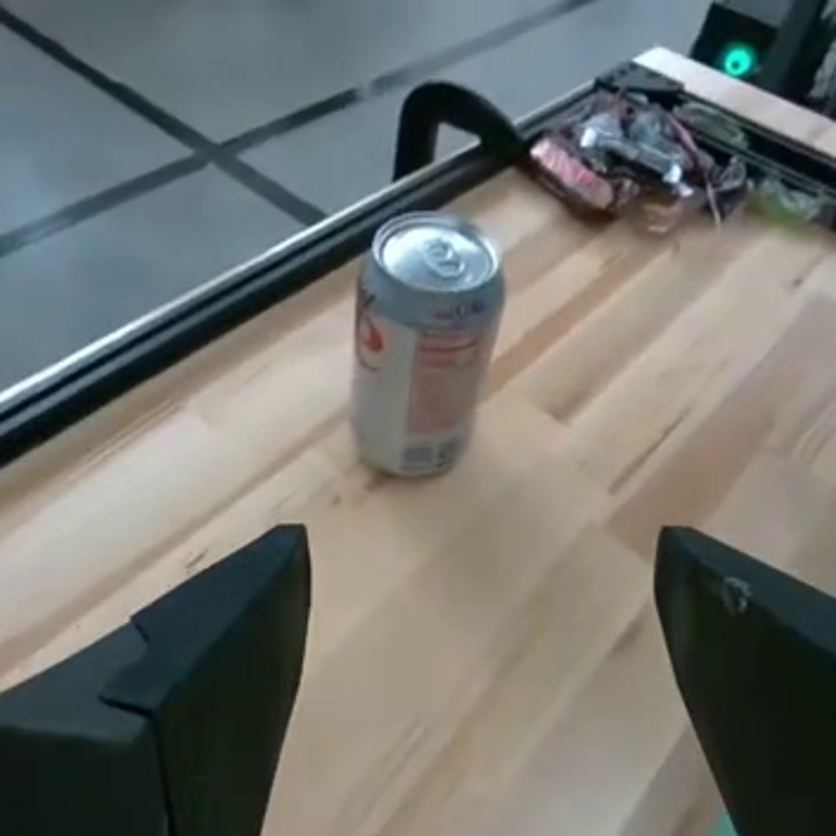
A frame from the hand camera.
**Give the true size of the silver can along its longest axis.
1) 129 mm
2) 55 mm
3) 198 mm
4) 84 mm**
1

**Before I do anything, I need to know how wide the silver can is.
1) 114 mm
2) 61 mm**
2

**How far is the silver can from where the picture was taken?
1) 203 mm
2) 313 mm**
2

